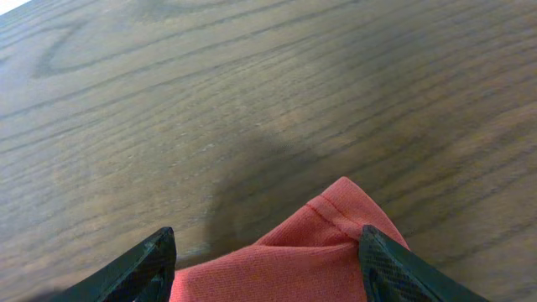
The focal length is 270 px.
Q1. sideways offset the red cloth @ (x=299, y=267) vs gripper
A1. 13 mm to the right

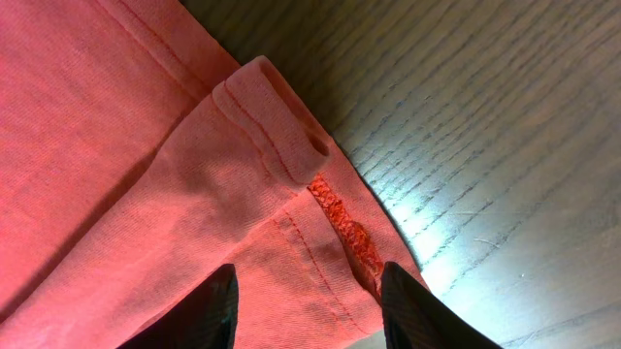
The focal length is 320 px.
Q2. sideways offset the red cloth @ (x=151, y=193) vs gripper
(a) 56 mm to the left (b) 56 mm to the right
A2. a

